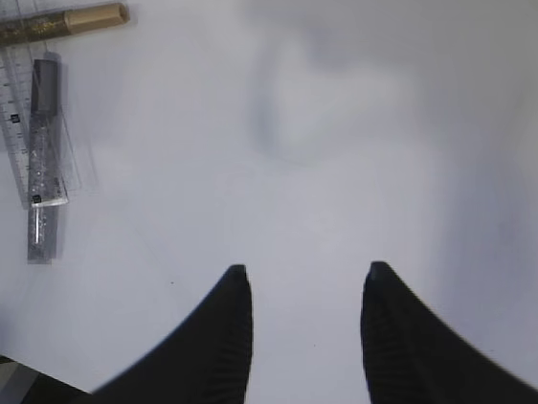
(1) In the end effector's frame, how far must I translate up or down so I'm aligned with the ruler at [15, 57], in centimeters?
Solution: Up: 2.2 cm.
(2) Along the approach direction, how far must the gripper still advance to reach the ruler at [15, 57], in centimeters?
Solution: 19.4 cm.
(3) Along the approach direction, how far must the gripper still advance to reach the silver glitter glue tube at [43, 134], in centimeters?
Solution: 17.9 cm.
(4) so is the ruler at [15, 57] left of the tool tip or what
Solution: Yep.
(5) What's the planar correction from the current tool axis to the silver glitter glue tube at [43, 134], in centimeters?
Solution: Left: 15.6 cm, then down: 2.2 cm.
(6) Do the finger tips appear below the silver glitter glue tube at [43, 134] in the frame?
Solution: Yep.
